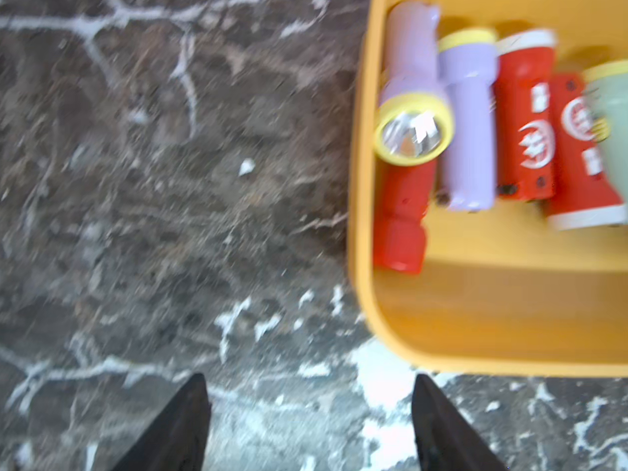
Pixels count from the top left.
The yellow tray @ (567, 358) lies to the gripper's right.
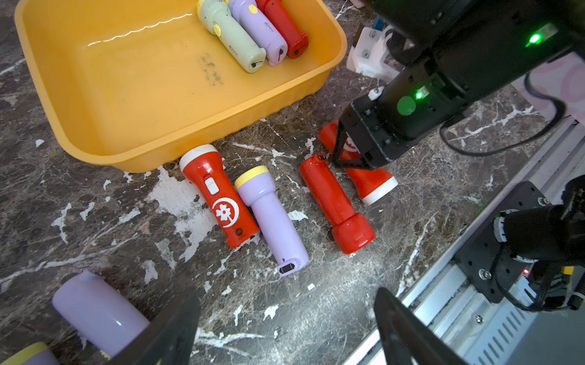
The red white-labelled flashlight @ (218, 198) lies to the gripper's left.
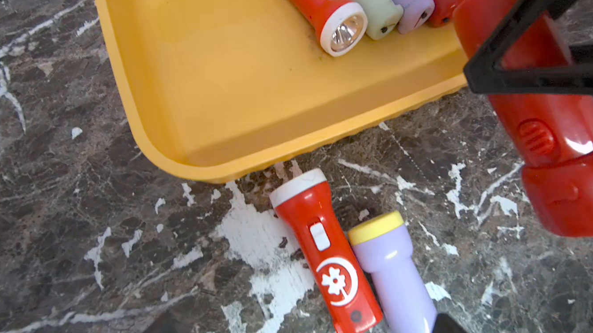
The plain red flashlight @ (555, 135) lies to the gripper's right.
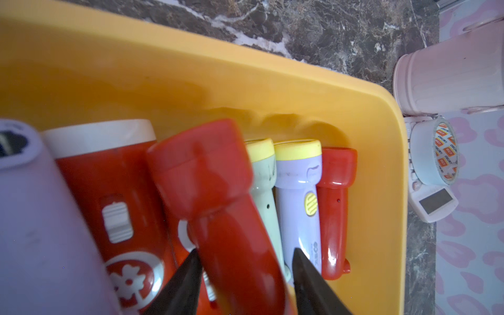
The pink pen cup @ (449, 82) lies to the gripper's right.
